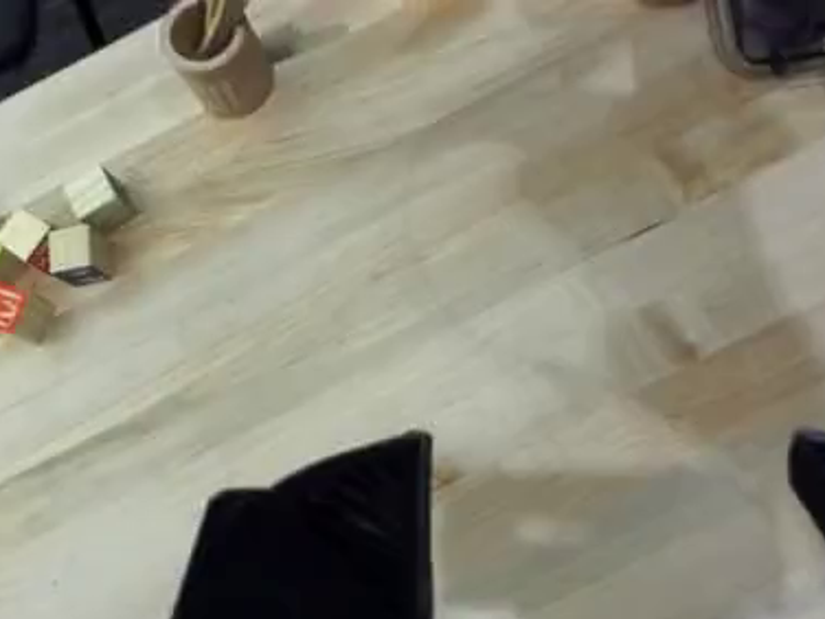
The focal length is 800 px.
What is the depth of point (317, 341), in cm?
53.1
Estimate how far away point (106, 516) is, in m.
0.527
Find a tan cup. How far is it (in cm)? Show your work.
Position in the image: (227, 60)
Opposite edges: (179, 74), (257, 39)
Span in the image = √((257 − 179)² + (74 − 39)²) = 85 px
Real span ≈ 5.6 cm
Distance from the camera = focal length × real span ÷ span in the image = 800 × 5.6 ÷ 85 = 52.7 cm
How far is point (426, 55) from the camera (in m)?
0.560
